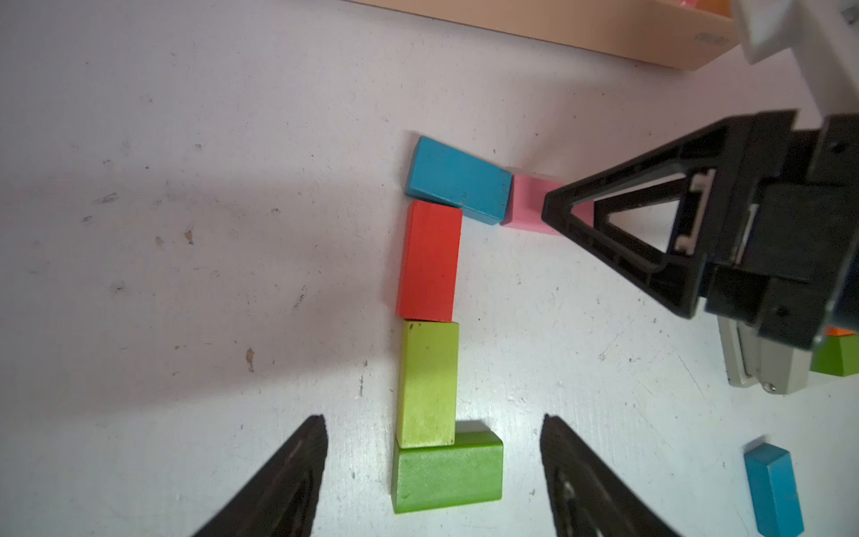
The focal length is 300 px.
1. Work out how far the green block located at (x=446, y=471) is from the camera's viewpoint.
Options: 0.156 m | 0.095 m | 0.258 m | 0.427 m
0.156 m
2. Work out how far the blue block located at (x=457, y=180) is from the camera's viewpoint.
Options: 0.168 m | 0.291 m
0.168 m
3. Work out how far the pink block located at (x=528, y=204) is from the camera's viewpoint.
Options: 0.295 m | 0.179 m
0.179 m
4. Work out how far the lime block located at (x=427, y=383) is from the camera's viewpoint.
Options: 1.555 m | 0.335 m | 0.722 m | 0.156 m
0.156 m
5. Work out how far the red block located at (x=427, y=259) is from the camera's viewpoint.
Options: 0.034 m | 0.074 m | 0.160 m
0.160 m
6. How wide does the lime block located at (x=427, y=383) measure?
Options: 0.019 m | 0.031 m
0.031 m
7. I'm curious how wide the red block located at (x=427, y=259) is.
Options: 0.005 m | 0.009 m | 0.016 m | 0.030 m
0.030 m
